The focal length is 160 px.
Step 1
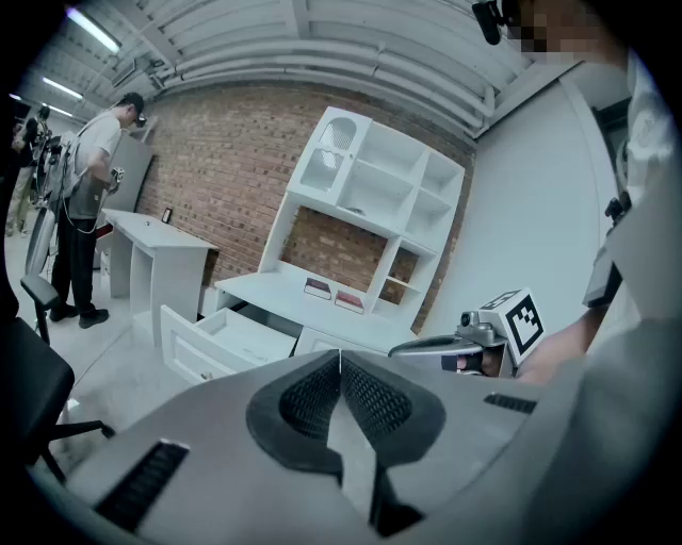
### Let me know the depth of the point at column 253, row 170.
43.5in

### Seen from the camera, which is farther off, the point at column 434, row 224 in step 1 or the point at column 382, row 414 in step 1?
the point at column 434, row 224 in step 1

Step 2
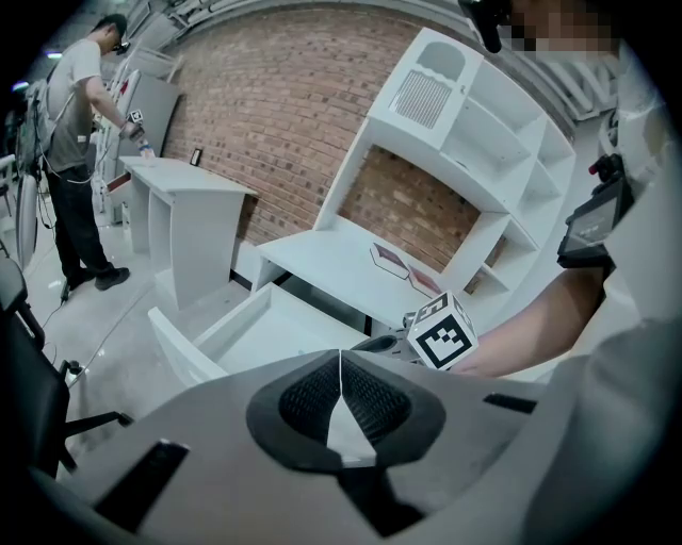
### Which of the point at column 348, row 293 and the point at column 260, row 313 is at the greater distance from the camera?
the point at column 260, row 313

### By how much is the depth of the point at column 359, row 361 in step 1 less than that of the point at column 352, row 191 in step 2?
29.8in

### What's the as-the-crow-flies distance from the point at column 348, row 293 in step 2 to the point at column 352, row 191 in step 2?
27.6in

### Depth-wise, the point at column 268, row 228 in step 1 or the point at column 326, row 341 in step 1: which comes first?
the point at column 326, row 341 in step 1

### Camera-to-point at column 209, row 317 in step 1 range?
19.7in

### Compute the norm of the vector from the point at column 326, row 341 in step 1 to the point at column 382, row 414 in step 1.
21.7in

